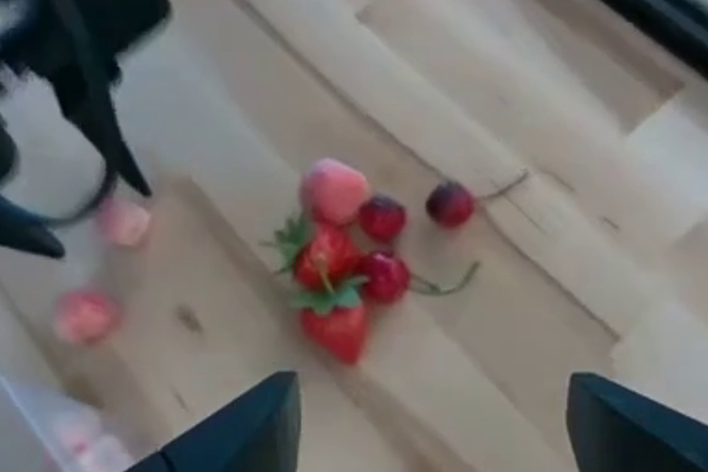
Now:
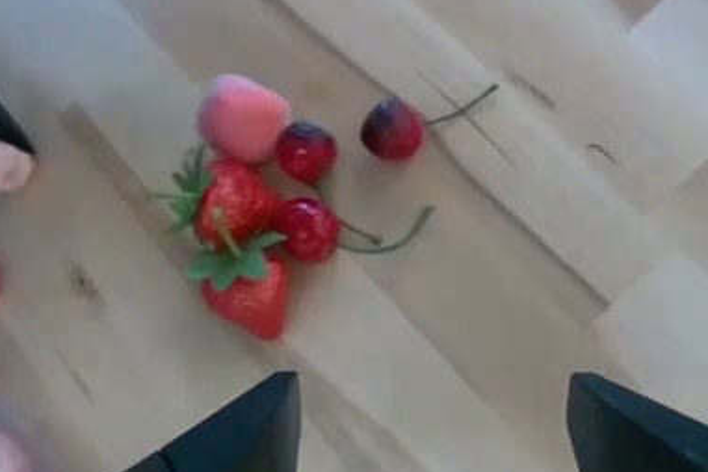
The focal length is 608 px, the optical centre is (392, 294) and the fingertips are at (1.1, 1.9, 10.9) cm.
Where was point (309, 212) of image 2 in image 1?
[386, 261]
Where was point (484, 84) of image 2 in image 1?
[519, 173]
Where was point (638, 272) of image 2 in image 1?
[642, 314]
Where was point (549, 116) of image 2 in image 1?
[569, 196]
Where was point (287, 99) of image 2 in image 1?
[368, 179]
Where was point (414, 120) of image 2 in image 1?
[467, 195]
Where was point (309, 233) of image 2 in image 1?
[386, 277]
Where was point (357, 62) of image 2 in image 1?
[420, 154]
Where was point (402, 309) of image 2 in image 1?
[456, 341]
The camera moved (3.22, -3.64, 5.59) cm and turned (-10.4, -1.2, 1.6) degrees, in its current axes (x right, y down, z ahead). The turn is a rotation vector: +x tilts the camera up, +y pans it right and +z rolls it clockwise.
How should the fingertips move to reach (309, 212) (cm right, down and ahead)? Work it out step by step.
In image 1: (386, 261)
Lens distortion: small
Without the rotation = (386, 261) rotated by (10.4, 1.2, -1.6) degrees = (396, 148)
Disparity in x = 396 − 309 = 87 px
Pixels from centre = 396 − 392 = 4 px
Depth = (focal length × move right − pixels from centre × move ahead) ÷ disparity = (608 × 3.22 − 4 × 5.59) ÷ 87 = (1957.76 − 22.36) ÷ 87 = 1935.4 ÷ 87 = 22.2 cm
Right of the camera = (x − centre x) × depth ÷ focal length = (309 − 392) × 22.2 ÷ 608 = -3.0 cm
Down from the camera = (y − centre y) × depth ÷ focal length = (212 − 294) × 22.2 ÷ 608 = -3.0 cm
From the fingertips = (right, down, depth) − fingertips = (-3.0, -3.0, 22.2) − (1.1, 1.9, 10.9) = (-4.1, -4.9, 11.3) cm
Between the fingers? no
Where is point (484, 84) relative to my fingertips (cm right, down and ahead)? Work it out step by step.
In image 1: (519, 173)
Lens distortion: small
Without the rotation = (519, 173) rotated by (10.4, 1.2, -1.6) degrees = (535, 48)
Disparity in x = 535 − 484 = 51 px
Pixels from centre = 535 − 392 = 143 px
Depth = (focal length × move right − pixels from centre × move ahead) ÷ disparity = (608 × 3.22 − 143 × 5.59) ÷ 51 = (1957.76 − 799.37) ÷ 51 = 1158.39 ÷ 51 = 22.7 cm
Right of the camera = (x − centre x) × depth ÷ focal length = (484 − 392) × 22.7 ÷ 608 = 3.4 cm
Down from the camera = (y − centre y) × depth ÷ focal length = (84 − 294) × 22.7 ÷ 608 = -7.8 cm
From the fingertips = (right, down, depth) − fingertips = (3.4, -7.8, 22.7) − (1.1, 1.9, 10.9) = (2.3, -9.7, 11.8) cm
Between the fingers? no
